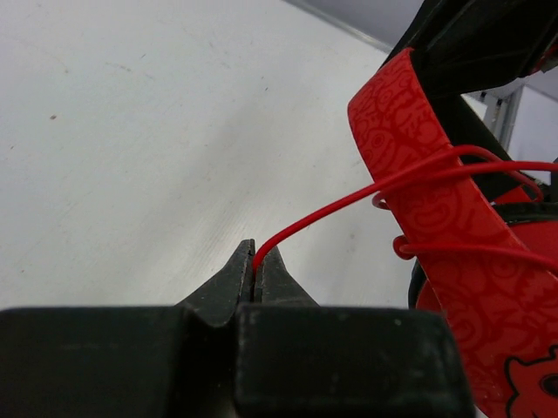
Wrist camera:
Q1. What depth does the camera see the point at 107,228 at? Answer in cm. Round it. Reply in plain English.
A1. The distance between the lens and the point at 107,228 is 35 centimeters.

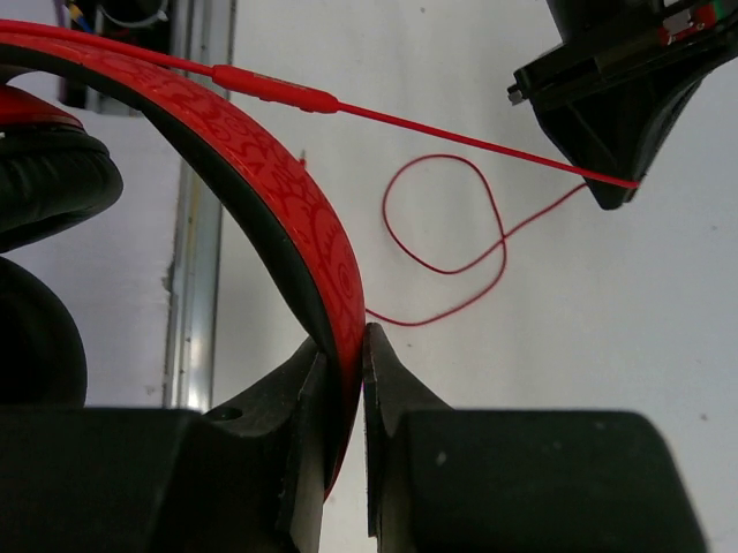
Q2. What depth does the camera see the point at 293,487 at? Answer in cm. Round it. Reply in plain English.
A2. The distance between the lens and the point at 293,487 is 7 centimeters.

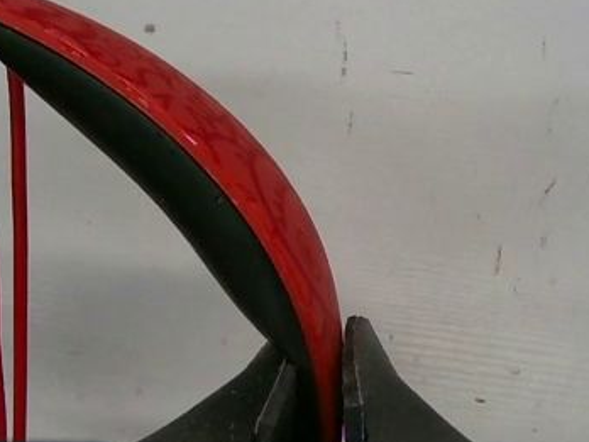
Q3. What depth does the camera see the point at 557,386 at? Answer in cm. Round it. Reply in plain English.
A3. The distance between the lens and the point at 557,386 is 30 centimeters.

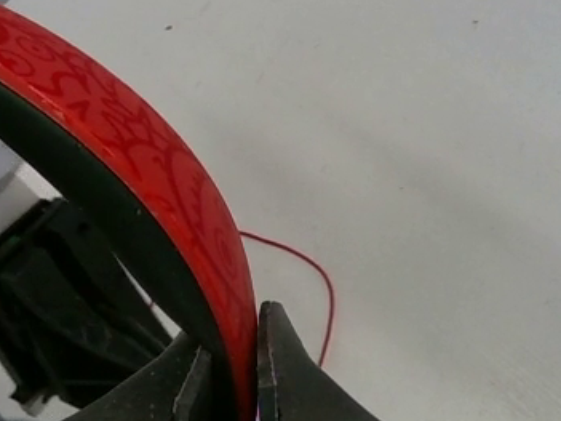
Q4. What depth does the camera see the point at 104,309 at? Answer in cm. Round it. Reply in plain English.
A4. The distance between the lens and the point at 104,309 is 30 centimeters.

